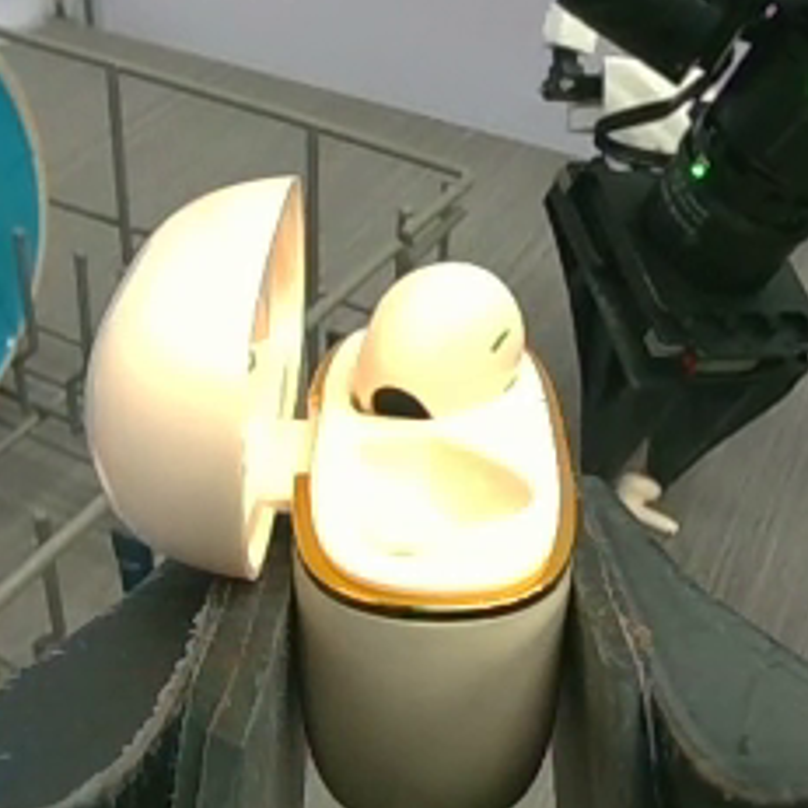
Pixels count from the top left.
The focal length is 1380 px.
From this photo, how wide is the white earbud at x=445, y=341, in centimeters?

~1.5 centimeters

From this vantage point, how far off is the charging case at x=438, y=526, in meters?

~0.107 meters

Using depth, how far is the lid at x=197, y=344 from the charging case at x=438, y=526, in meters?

~0.024 meters

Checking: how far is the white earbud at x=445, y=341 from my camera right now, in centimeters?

~12.4 centimeters

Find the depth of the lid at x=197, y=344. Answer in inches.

~3.8 inches

